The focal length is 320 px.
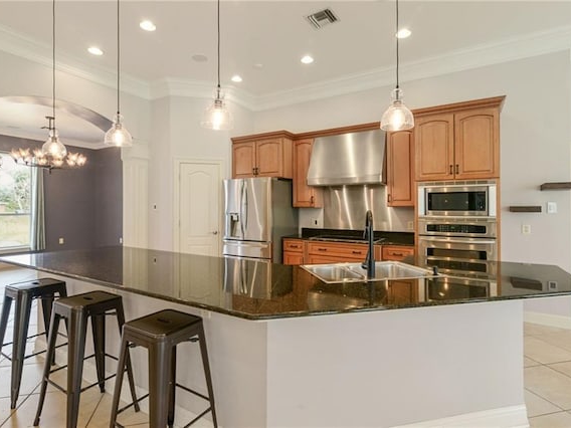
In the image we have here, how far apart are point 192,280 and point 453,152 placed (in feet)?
10.4

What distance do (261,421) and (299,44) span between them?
3.63 m

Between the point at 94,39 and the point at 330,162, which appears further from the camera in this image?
the point at 330,162

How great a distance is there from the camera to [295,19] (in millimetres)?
3168

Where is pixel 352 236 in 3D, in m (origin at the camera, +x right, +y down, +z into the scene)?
(0.97, 0.33, 4.66)

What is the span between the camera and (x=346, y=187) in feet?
15.4

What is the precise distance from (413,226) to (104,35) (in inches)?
168

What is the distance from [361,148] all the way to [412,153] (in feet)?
2.08

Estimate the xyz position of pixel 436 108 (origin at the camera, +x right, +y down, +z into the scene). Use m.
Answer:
(1.70, -1.19, 3.65)

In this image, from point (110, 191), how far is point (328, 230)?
5.76m

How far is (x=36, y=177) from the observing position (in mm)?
6966

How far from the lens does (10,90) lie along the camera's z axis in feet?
11.0

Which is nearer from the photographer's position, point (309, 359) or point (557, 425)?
point (309, 359)

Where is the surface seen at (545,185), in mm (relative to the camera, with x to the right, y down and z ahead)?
(2783, -307, 3504)

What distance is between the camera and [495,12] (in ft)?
10.3

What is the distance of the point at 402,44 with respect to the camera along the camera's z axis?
368 cm

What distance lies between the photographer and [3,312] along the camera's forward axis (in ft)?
7.59

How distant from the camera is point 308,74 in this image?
4468 millimetres

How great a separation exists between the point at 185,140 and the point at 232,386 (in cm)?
387

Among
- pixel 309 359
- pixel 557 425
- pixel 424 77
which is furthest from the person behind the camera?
pixel 424 77

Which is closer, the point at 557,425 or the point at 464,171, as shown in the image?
the point at 557,425

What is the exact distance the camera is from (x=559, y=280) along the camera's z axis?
176 cm

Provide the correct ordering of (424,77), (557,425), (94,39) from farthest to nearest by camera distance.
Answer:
(424,77) → (94,39) → (557,425)
